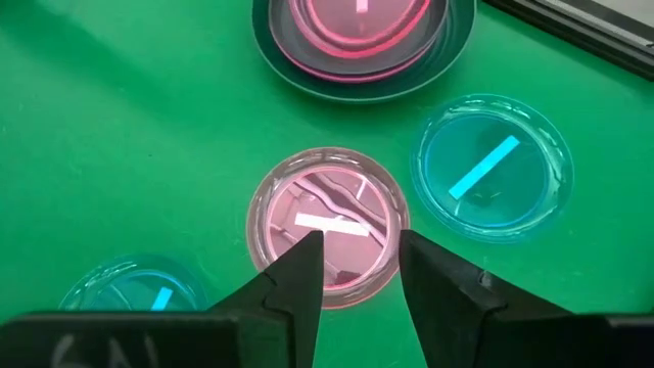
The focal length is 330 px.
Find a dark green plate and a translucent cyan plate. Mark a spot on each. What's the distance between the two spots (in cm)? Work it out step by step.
Dark green plate: pixel (378, 91), depth ≈ 35.0 cm
Translucent cyan plate: pixel (492, 163), depth ≈ 34.5 cm
Offset across the image ≈ 14.1 cm
Depth offset = 35.0 − 34.5 = 0.5 cm
Straight-line distance = √(offset across the image² + depth offset²) = √(14.1² + 0.5²) = 14.1 cm
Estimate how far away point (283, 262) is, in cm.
7.9
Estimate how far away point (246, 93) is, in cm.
39.4
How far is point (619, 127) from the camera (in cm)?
34.7
